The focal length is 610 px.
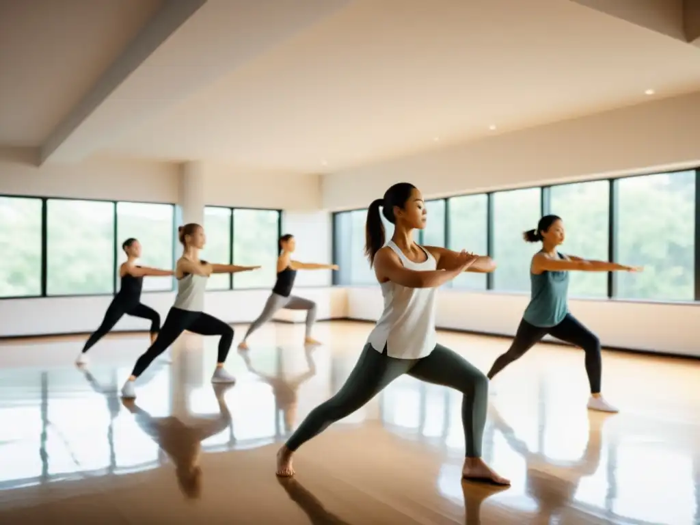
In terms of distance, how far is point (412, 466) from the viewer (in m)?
2.75

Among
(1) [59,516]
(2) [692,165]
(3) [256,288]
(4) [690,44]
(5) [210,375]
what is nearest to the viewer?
(1) [59,516]

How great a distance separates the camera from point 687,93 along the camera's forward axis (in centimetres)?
578

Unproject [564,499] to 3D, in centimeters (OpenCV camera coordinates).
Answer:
(82, 91, 234)

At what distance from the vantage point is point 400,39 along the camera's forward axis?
4.29 metres

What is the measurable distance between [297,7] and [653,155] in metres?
4.41

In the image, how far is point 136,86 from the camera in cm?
462

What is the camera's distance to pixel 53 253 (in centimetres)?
854

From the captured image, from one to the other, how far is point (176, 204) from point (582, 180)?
19.2ft

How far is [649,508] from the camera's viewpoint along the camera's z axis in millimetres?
2248

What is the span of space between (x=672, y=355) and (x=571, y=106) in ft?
9.06

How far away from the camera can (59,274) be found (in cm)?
858

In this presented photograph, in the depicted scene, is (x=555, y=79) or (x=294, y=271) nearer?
(x=555, y=79)

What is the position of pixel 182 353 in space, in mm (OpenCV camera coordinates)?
(-1791, 971, 6539)

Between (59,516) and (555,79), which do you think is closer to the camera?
(59,516)

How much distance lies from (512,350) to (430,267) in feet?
6.24

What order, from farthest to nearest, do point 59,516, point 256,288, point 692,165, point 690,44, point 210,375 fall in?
point 256,288 → point 692,165 → point 210,375 → point 690,44 → point 59,516

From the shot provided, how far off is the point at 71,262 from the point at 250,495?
7260 mm

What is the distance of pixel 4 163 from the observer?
8031mm

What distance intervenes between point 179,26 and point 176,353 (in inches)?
157

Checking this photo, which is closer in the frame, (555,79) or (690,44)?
(690,44)

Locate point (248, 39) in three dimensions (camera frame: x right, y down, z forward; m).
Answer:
(-0.60, -1.32, 3.62)

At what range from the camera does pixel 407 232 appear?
2445mm
